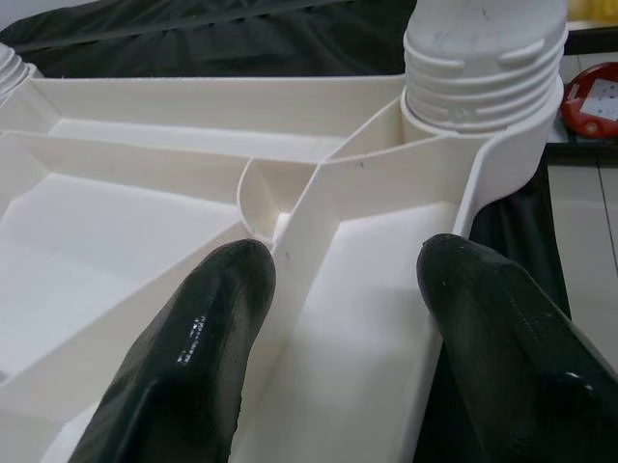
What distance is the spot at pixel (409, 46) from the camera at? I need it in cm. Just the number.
12.7

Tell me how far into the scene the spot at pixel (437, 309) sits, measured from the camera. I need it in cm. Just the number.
9.1

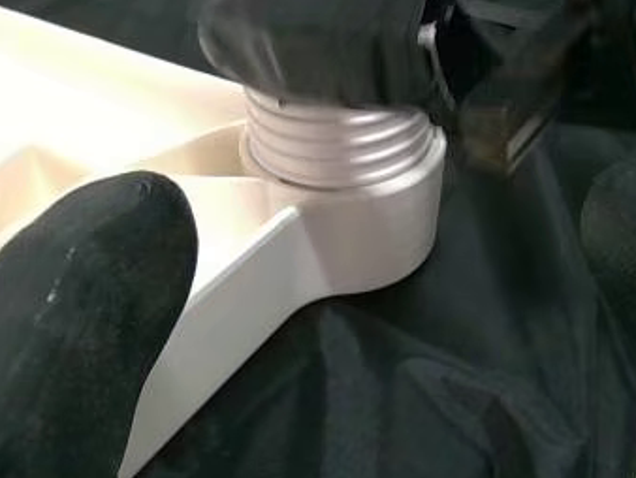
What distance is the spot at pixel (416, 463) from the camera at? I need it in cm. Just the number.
15.6

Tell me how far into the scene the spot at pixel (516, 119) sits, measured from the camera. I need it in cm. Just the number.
12.0

